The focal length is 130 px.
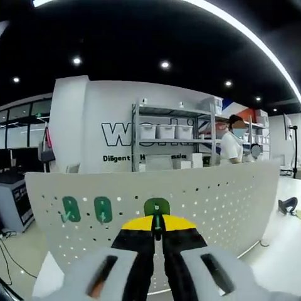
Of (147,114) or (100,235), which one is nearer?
(100,235)

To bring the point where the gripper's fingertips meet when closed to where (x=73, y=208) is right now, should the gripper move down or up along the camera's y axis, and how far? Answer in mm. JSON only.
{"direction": "down", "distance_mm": 33}

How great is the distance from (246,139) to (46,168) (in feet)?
15.048

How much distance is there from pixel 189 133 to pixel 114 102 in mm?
1585

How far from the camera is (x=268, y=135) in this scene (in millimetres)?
3163

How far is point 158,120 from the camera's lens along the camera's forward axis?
2.773m

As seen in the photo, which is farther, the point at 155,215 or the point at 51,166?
the point at 51,166

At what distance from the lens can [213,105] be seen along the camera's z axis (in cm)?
237.3

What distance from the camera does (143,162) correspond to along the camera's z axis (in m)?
2.595

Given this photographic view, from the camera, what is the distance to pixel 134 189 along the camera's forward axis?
0.604 ft

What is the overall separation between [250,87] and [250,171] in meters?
4.105

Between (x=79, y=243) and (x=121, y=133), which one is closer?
(x=79, y=243)

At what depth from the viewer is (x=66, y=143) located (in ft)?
6.724

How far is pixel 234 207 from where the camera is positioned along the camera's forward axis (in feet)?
0.790

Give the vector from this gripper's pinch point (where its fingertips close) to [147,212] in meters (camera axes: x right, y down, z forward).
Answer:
(-0.006, 0.007, -0.005)

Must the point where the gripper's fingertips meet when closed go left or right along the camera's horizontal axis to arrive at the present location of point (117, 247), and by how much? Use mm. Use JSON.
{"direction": "left", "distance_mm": 21}

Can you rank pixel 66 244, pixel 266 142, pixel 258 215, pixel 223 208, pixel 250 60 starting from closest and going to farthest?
pixel 66 244 → pixel 223 208 → pixel 258 215 → pixel 250 60 → pixel 266 142

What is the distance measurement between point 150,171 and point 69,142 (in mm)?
2379

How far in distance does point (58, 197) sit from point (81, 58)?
9.535 ft

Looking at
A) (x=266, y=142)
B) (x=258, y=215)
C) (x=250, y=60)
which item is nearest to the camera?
(x=258, y=215)

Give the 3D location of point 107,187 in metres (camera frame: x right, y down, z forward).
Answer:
(-0.060, 0.052, 0.175)

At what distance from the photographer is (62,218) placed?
156 millimetres

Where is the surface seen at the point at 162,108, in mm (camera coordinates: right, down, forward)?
(209, -725, 2221)

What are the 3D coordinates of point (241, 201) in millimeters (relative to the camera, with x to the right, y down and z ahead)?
(220, 123, 248)

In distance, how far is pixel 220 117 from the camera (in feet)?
8.400

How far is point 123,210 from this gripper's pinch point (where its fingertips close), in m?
0.080

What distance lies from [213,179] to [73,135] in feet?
7.902
